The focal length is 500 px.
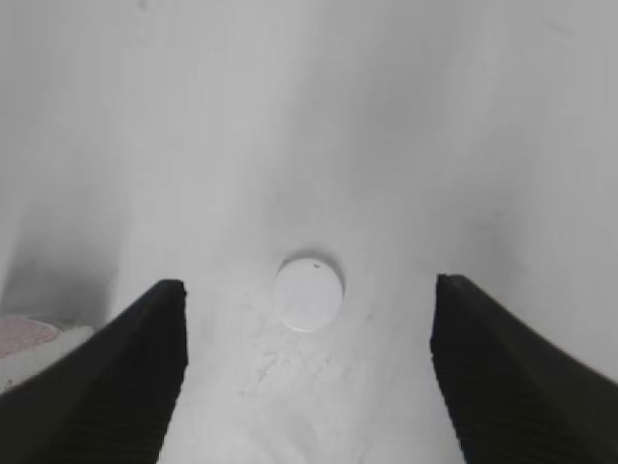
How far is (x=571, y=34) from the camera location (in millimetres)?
254

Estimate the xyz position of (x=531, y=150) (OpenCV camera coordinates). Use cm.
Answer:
(11.6, -4.2, 25.7)

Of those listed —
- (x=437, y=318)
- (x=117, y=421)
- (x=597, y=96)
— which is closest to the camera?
(x=117, y=421)

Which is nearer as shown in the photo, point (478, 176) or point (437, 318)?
point (437, 318)

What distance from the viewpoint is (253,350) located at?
10.56 inches

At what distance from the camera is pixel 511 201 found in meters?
0.258

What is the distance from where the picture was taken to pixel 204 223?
0.269 meters

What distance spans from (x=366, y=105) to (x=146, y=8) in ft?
0.427

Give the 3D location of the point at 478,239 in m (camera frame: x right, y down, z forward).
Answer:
(0.089, 0.004, 0.260)

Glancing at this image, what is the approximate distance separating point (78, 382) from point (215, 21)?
232 mm

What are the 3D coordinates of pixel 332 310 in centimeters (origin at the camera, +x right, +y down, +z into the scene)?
(1.3, 4.1, 26.5)

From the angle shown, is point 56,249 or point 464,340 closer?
point 464,340

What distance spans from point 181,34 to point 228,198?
92mm

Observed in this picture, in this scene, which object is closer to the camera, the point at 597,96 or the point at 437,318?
the point at 437,318

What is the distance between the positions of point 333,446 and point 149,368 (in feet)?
0.634

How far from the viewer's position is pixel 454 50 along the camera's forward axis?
25.8 centimetres

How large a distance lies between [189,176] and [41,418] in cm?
21.0

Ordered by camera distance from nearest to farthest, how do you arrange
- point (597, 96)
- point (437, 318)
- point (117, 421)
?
point (117, 421) < point (437, 318) < point (597, 96)

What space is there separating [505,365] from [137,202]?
228 mm

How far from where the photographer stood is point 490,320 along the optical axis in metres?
0.095

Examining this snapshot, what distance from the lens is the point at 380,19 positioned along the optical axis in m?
0.260

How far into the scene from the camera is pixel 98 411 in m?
0.077

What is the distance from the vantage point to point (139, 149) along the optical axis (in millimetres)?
270
